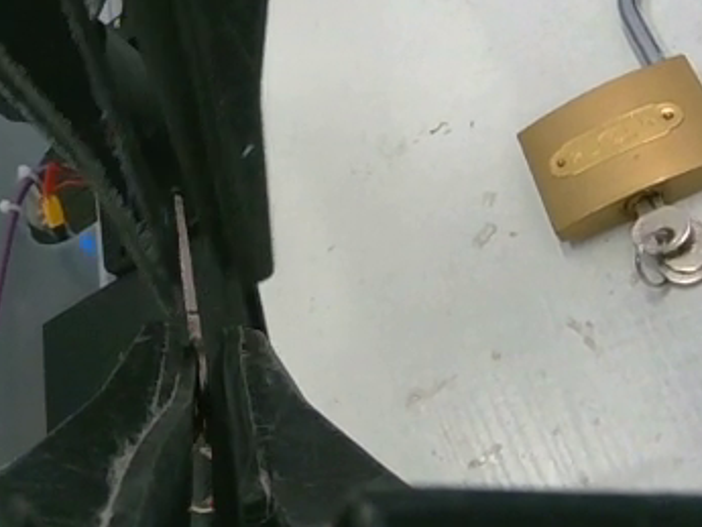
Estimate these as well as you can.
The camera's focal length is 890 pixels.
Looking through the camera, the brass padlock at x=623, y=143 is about 33.9 centimetres away.
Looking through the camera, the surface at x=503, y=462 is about 33.2 centimetres away.
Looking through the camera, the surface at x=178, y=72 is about 12.7 centimetres away.
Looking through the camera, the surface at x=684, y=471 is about 30.1 centimetres away.
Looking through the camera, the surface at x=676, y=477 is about 30.2 centimetres away.
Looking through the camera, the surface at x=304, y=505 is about 7.6 centimetres away.
